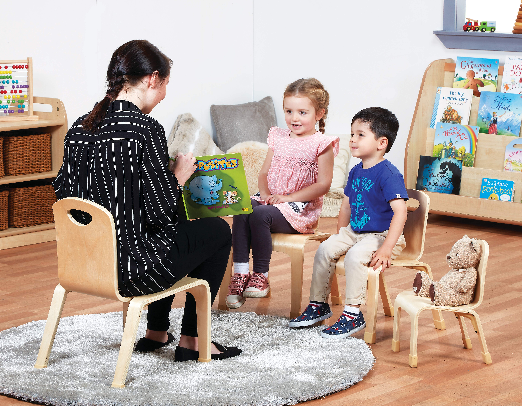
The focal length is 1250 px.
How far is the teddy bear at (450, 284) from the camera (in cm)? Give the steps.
Opposite edges: (464, 235), (464, 304)
Actual span: about 20.8 cm
Apparent span = 304 - 235 = 69 px
Distance from the camera = focal length * actual span / apparent span = 1250 * 20.8 / 69 = 376.8 cm
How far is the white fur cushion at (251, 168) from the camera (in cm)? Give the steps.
Opposite edges: (250, 140), (250, 195)
Actual span: about 37.5 cm
Apparent span = 195 - 140 = 55 px
Distance from the camera = focal length * actual span / apparent span = 1250 * 37.5 / 55 = 852.3 cm
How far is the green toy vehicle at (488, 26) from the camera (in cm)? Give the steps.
Opposite edges: (479, 26), (495, 26)
Actual span: about 10.1 cm
Apparent span = 495 - 479 = 16 px
Distance from the camera = focal length * actual span / apparent span = 1250 * 10.1 / 16 = 789.1 cm
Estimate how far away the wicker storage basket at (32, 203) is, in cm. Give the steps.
Opposite edges: (7, 206), (57, 198)
Actual span: about 27.5 cm
Apparent span = sqrt((57 - 7)^2 + (206 - 198)^2) = 51 px
Distance from the camera = focal length * actual span / apparent span = 1250 * 27.5 / 51 = 674.0 cm
